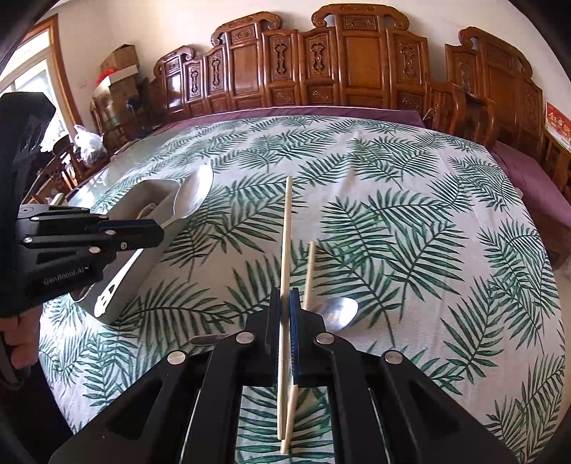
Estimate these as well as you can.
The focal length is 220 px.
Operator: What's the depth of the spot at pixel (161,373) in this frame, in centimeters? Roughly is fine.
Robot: It's about 5 cm away.
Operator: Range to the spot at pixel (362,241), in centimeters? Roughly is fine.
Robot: It's 22 cm away.
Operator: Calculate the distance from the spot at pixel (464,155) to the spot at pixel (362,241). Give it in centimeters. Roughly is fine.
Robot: That's roughly 37 cm.
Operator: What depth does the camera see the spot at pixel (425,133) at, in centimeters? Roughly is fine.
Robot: I'd estimate 40 cm.
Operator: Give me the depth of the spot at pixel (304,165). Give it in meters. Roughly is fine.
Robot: Roughly 0.34 m.
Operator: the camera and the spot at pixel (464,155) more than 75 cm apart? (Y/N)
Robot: N
